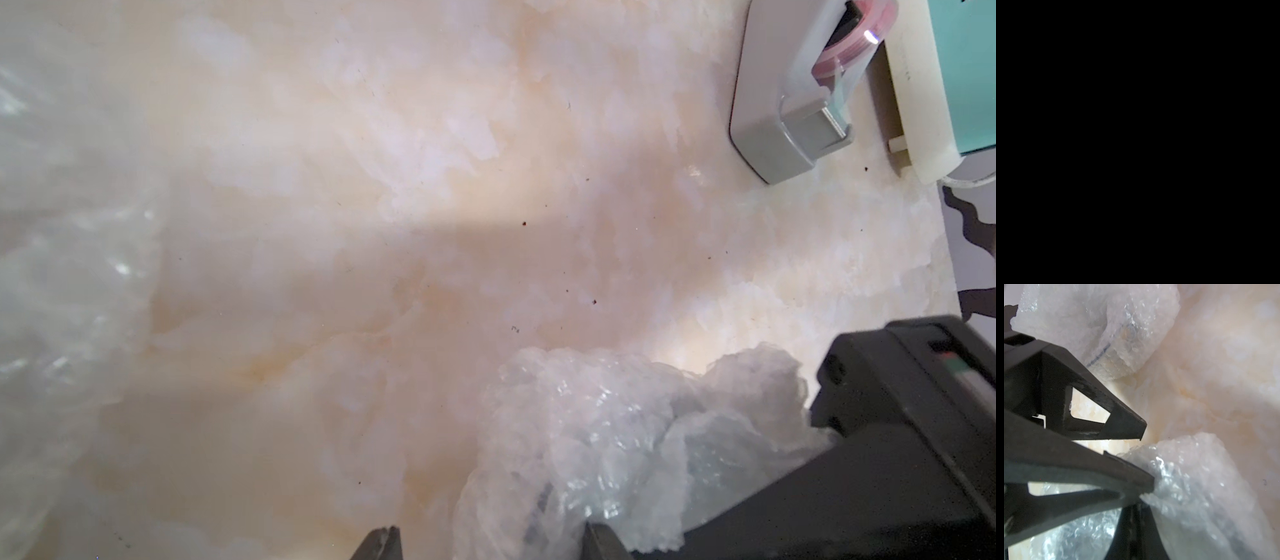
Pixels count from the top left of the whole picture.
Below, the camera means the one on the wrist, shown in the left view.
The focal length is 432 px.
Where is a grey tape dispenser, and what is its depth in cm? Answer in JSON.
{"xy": [797, 73], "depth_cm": 23.2}
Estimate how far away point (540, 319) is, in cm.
16.7
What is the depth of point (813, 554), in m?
0.088
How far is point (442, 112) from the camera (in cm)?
15.2
